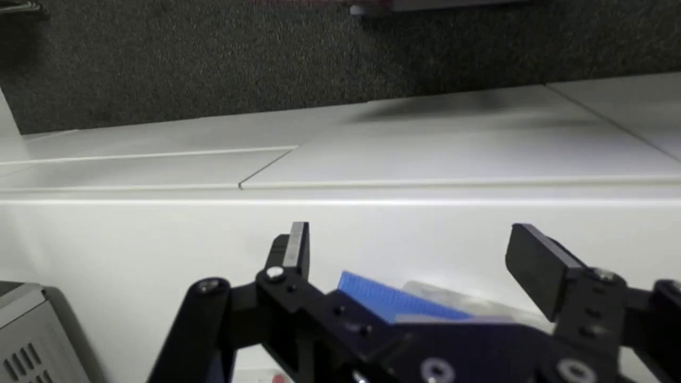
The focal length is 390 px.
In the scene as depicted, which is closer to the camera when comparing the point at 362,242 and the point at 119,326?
the point at 362,242

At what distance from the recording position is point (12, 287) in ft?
1.901

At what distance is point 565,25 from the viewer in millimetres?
1114

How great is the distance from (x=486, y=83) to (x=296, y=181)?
100.7cm

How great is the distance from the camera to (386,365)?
7.7 cm

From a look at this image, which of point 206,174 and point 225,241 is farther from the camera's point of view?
point 206,174

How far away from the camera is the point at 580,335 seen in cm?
8.9

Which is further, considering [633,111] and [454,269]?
[633,111]

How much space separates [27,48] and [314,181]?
1987 millimetres

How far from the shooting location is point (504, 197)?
32.7 cm

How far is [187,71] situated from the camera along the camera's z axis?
4.973 feet

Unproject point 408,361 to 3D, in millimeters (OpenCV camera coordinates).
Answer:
(13, 33, 76)

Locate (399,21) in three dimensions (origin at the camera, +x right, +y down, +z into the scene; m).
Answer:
(0.184, -0.542, 1.225)

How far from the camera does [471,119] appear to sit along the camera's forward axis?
0.666 m

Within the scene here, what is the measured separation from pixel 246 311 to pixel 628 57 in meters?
1.365

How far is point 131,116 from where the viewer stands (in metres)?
1.689

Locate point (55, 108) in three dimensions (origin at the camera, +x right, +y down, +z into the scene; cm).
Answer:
(-133.0, -39.4, 180.9)

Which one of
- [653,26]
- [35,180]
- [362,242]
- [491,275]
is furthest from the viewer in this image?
[653,26]

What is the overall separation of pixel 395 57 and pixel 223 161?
86.6 centimetres

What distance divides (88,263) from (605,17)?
1343 mm

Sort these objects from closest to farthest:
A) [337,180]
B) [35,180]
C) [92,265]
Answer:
[337,180] → [92,265] → [35,180]

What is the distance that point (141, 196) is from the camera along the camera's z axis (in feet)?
1.587
